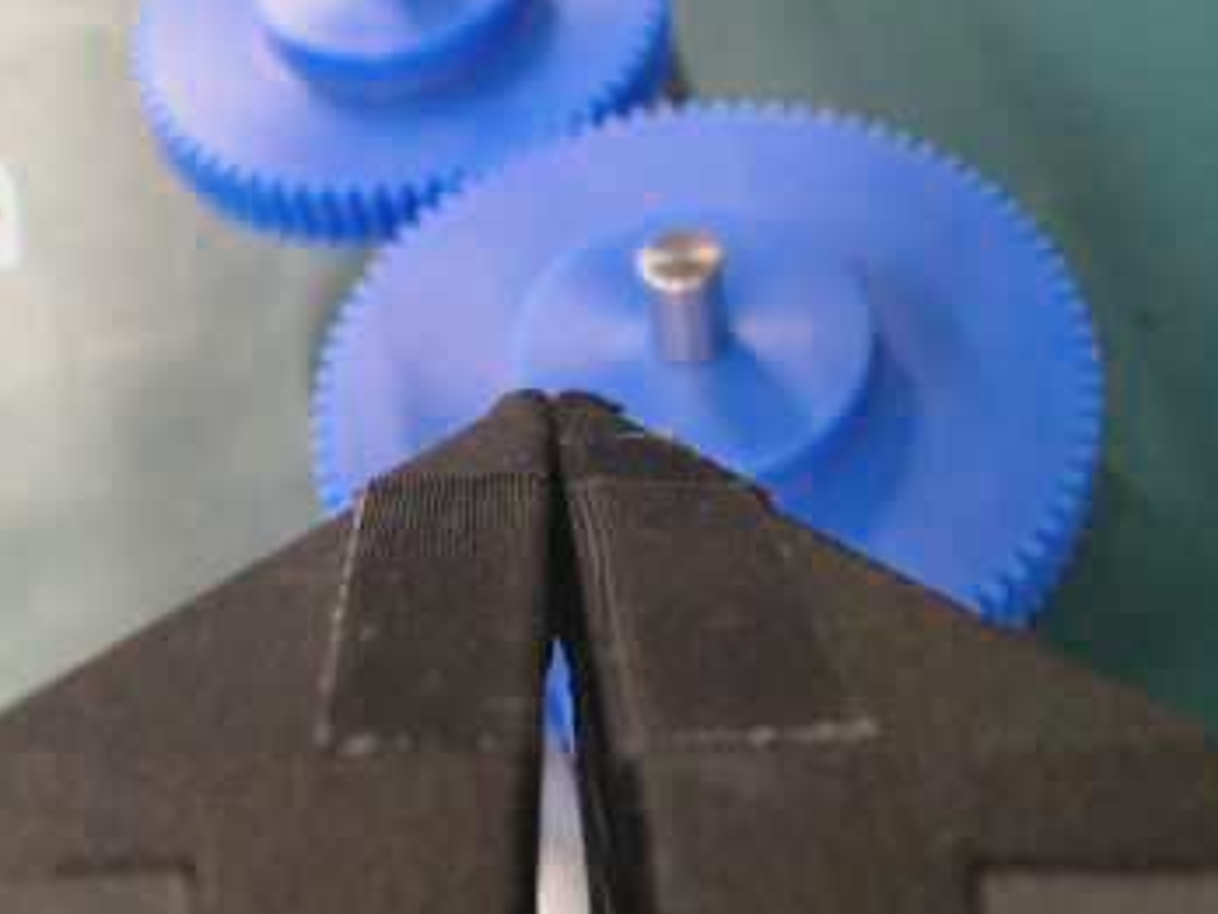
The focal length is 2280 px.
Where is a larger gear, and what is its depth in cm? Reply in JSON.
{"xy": [761, 344], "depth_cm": 34.8}
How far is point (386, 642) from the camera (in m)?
0.11
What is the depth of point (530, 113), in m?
0.40
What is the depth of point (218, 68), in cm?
42.1
